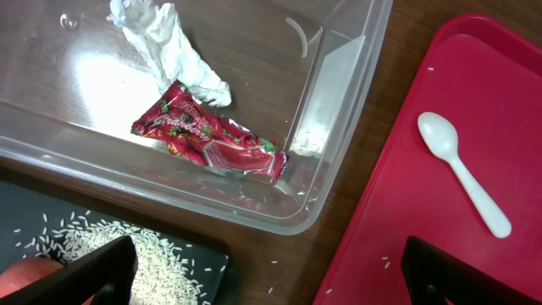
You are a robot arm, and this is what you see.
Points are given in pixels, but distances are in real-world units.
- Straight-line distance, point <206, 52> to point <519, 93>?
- 32.4 cm.
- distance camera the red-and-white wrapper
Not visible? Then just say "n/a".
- 23.5 cm.
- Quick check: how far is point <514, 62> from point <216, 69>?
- 30.7 cm.
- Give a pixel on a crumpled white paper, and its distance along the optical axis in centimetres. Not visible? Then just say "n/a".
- <169, 47>, 21.2 cm
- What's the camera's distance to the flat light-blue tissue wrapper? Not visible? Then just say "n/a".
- n/a
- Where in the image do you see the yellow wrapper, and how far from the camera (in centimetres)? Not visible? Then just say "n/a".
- n/a
